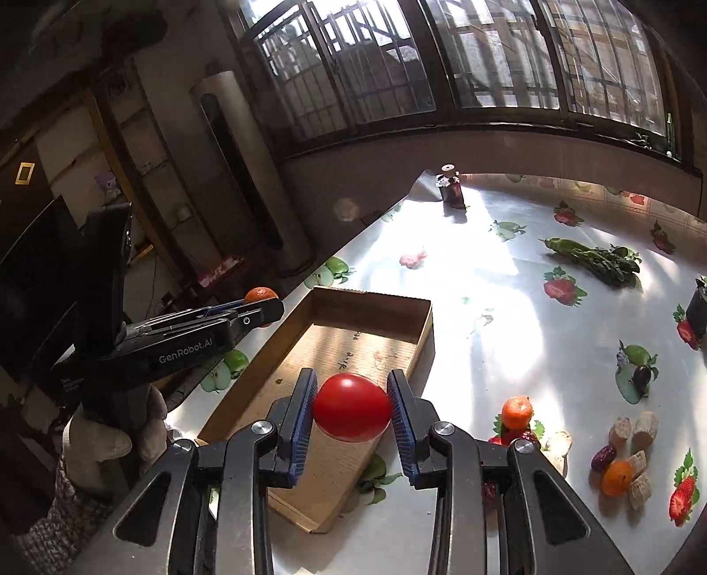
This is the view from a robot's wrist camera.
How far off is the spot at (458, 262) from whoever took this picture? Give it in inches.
17.1 inches or so.
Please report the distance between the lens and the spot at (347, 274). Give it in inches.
It's about 20.1 inches away.
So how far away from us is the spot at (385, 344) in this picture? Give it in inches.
13.9 inches.
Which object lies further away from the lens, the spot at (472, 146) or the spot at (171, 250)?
I'd go with the spot at (171, 250).
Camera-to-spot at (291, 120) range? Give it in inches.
69.9 inches from the camera.
